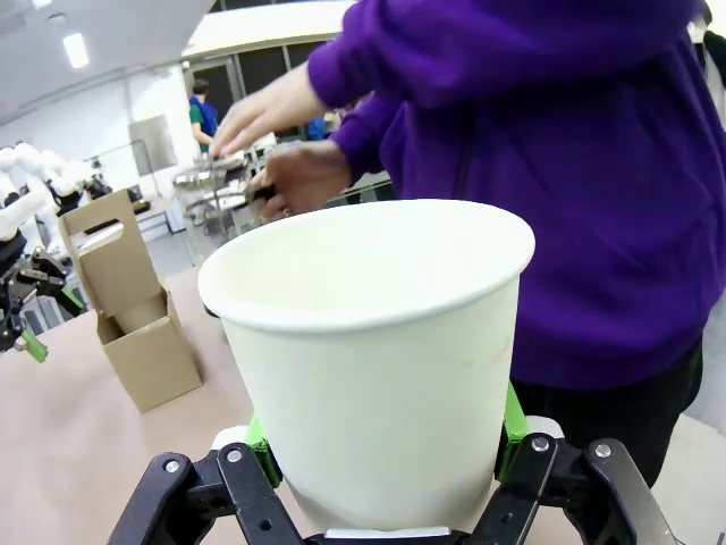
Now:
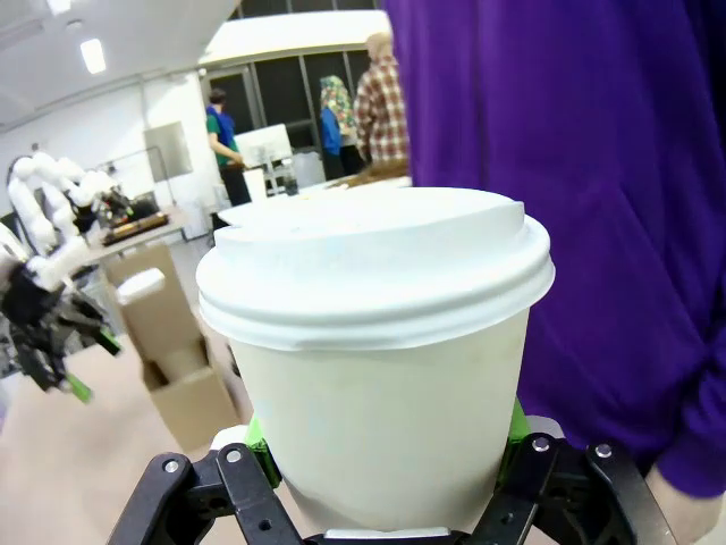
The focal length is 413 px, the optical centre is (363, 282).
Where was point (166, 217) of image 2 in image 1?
[147, 203]
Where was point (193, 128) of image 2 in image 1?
[177, 120]
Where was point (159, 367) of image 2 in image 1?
[117, 321]
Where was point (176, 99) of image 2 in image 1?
[160, 92]
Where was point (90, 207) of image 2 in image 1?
[72, 196]
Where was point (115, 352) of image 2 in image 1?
[77, 313]
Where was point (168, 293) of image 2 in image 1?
[127, 244]
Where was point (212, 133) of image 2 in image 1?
[195, 123]
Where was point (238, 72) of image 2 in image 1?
[222, 63]
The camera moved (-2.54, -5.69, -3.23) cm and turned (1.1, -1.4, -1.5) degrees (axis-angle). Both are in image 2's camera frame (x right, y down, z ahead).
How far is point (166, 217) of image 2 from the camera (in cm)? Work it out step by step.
Same point in image 1: (147, 203)
Lens distortion: too large to triangulate
Estimated depth: about 196.4 cm
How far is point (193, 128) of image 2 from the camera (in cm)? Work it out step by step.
Same point in image 1: (177, 120)
Lens distortion: too large to triangulate
Estimated depth: about 544.3 cm
